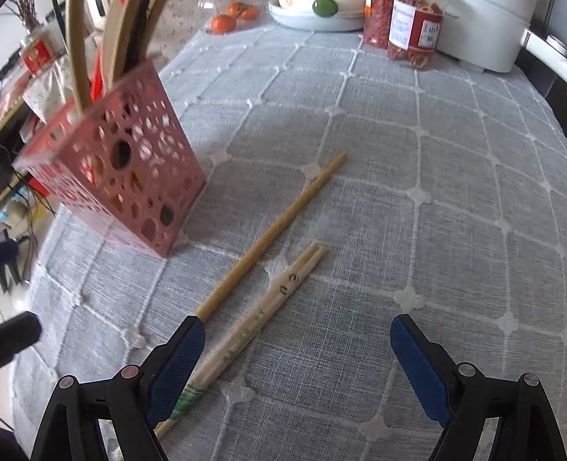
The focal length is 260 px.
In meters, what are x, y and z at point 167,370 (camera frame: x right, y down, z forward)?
(-0.040, 0.046, 0.071)

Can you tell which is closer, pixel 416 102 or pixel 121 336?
pixel 121 336

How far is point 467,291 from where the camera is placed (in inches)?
4.58

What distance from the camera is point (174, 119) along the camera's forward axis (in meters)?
0.127

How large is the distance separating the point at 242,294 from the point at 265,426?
0.071 m

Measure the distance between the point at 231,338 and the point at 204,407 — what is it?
43mm

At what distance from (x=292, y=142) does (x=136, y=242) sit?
126 mm

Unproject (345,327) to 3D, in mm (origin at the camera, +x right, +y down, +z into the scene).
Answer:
(31, 48, 118)

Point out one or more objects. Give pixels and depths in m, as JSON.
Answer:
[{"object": "basket", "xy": [131, 168], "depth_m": 0.108}, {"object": "chopsticks", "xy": [255, 322], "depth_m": 0.120}]

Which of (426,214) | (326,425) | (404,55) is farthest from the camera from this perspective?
(404,55)

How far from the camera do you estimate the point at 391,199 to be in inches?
5.91

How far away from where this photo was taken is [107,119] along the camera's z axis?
8.4 centimetres

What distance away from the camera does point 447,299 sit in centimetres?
11.6

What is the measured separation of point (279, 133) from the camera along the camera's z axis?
7.39 inches

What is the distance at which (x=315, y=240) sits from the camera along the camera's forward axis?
143 mm

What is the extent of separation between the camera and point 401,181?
156 millimetres

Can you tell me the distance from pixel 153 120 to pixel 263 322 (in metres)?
0.118

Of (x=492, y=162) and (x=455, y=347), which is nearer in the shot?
(x=455, y=347)
